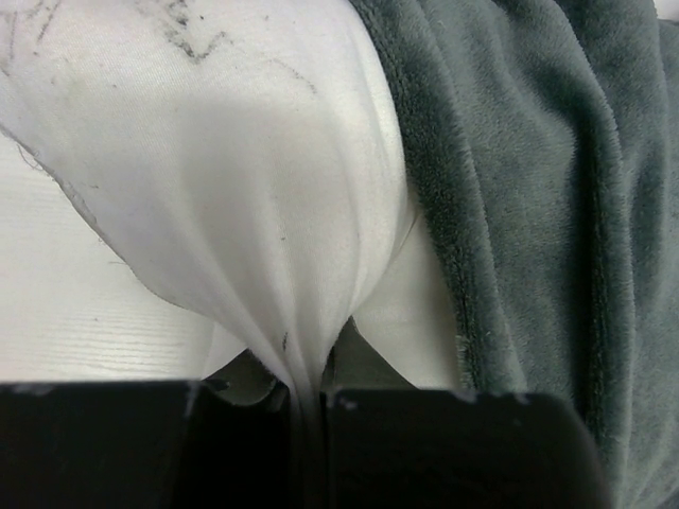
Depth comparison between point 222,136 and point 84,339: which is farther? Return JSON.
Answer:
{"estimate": "point 84,339"}
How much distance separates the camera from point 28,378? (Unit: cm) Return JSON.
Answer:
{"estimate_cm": 26.2}
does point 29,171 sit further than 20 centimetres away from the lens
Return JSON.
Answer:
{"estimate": true}
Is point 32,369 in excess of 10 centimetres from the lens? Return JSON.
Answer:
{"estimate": true}
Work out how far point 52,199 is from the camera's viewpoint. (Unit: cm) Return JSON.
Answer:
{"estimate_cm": 25.6}
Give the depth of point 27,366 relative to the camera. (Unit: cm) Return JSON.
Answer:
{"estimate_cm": 26.2}
